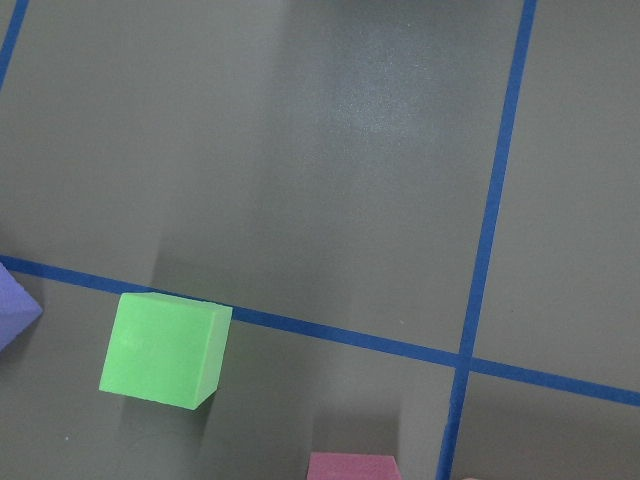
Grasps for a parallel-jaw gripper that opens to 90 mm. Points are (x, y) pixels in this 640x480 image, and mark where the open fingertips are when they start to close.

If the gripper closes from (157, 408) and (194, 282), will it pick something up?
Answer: Yes

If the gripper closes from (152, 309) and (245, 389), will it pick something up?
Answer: No

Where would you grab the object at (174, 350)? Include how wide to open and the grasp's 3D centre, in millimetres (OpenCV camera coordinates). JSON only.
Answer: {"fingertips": [[147, 406], [200, 282]], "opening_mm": 89, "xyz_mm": [-99, 71, 312]}

